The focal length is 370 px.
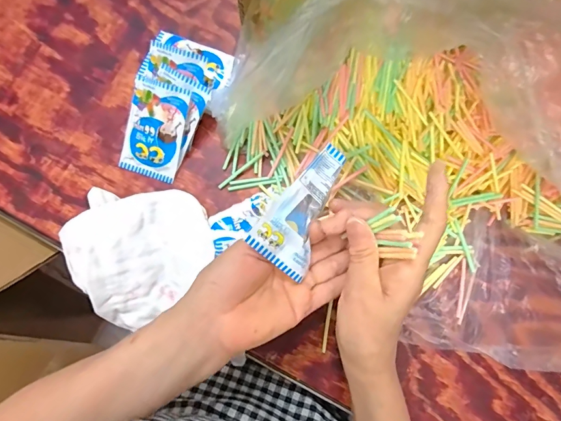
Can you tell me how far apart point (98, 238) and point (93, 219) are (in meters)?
0.020

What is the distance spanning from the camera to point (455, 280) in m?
0.382

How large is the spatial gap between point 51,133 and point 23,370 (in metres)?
0.256

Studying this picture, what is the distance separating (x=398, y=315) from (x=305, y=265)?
7.9 centimetres

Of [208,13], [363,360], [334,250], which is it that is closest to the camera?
[363,360]

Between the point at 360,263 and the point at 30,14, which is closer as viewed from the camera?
the point at 360,263

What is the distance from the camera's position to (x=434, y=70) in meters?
0.375

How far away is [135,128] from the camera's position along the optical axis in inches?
16.67

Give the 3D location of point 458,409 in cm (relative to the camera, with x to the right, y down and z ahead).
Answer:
(18.0, 20.0, 36.2)

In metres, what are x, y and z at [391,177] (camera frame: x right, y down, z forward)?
(0.123, -0.036, 0.401)

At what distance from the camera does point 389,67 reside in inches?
14.87

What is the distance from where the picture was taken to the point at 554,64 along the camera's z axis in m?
0.281

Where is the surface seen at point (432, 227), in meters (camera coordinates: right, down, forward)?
(0.107, 0.012, 0.252)

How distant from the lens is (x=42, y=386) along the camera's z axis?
11.98 inches

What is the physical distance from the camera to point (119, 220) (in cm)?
38.3

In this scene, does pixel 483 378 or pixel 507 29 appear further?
pixel 483 378

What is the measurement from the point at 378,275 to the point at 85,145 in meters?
0.366

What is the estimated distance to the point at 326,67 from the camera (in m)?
0.355

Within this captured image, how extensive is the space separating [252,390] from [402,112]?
33.4 cm

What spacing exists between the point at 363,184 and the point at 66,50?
1.293 feet

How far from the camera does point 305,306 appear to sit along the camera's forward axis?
291 millimetres

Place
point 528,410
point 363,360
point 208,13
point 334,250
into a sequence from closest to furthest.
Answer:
point 363,360 < point 334,250 < point 528,410 < point 208,13
